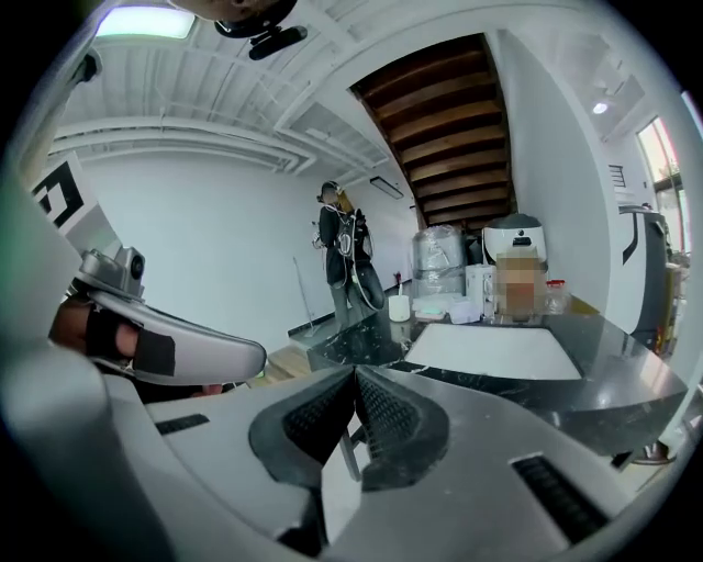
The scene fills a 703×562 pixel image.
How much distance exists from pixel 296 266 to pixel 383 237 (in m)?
2.48

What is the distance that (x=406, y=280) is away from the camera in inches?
200.33

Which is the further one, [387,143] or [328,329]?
[328,329]

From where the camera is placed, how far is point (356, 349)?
490 mm

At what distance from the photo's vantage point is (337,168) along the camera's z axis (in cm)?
257.7

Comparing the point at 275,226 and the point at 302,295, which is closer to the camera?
the point at 275,226

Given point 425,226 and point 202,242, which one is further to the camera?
point 425,226

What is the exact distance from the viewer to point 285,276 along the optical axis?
2.12 meters

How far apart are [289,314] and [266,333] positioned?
394 millimetres

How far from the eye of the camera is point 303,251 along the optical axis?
234.1 centimetres

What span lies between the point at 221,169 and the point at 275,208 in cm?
83.8

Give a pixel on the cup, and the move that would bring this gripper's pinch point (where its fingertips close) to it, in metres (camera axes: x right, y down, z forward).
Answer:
(400, 308), offset (0.196, 0.056, 0.555)

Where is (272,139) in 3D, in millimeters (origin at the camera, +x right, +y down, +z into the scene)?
(-936, -1645, 1449)

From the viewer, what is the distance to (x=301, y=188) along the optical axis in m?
2.27

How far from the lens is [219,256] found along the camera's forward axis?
1511 millimetres

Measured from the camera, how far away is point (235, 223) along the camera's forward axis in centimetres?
162.8

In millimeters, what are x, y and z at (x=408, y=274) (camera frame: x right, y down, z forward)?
(1702, -238, 5101)

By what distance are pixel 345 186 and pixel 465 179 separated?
81.89 inches
